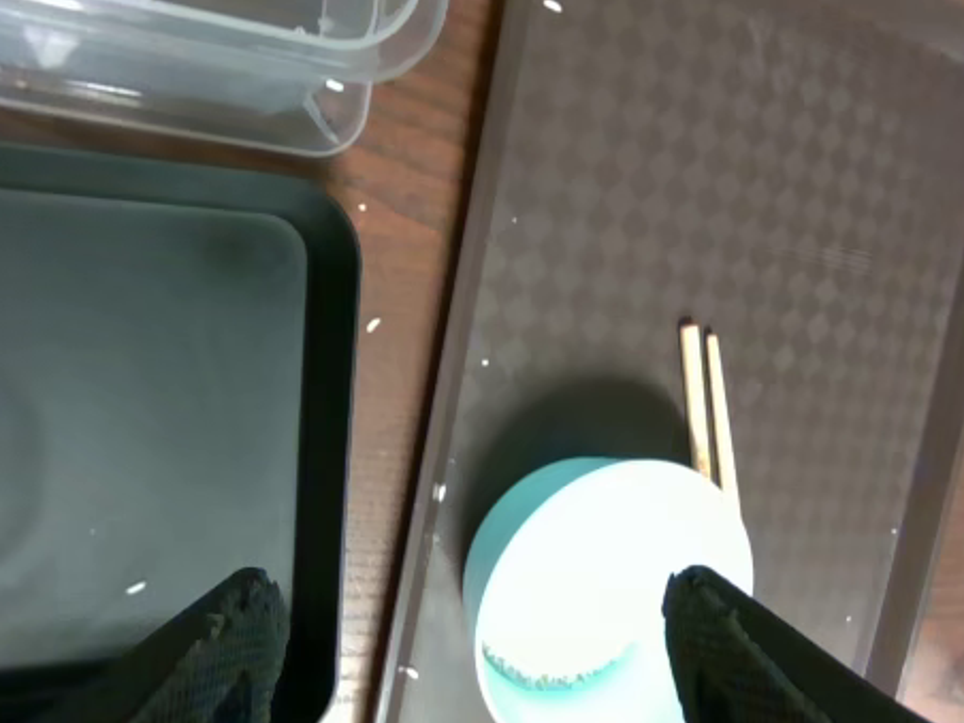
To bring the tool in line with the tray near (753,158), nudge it right.
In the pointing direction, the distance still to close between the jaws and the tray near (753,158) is 24.8 cm.
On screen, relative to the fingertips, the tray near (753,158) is higher.
